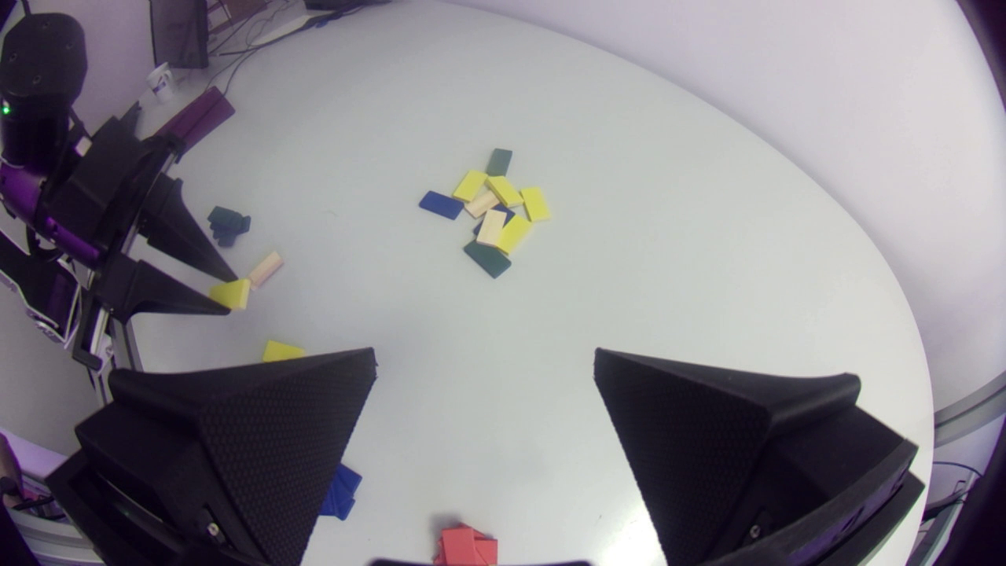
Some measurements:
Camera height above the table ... 28.5 cm
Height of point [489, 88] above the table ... 0.0 cm
